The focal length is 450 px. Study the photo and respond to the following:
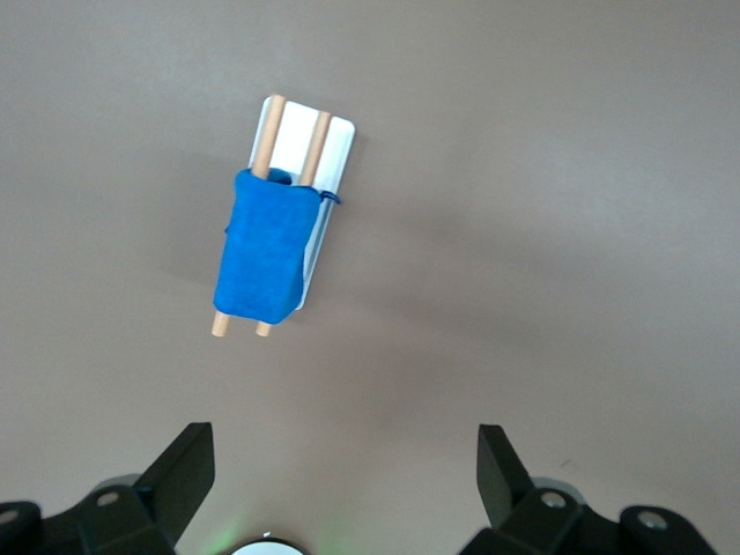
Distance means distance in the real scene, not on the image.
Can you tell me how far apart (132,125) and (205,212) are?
124 mm

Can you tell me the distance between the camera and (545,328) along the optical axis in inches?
23.95

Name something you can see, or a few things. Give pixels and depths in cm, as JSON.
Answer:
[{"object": "rods", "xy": [315, 135], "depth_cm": 42.3}]

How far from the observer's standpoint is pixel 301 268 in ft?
1.596

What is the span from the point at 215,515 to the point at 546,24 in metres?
0.795

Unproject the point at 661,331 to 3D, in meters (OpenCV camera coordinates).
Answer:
(0.401, 0.068, 0.618)

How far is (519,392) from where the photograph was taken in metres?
0.635

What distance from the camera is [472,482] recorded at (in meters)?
0.676

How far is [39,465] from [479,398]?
633mm

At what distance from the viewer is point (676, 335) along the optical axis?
2.037 ft

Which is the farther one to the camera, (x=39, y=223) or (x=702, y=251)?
(x=702, y=251)

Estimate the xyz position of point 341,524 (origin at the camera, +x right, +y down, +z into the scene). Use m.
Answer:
(-0.049, 0.374, 0.689)

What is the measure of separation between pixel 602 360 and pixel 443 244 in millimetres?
288

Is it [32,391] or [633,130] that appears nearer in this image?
[633,130]

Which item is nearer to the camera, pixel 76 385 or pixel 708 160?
pixel 708 160

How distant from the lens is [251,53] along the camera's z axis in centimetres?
49.7

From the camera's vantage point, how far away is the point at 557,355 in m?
0.621

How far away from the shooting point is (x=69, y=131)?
511 mm
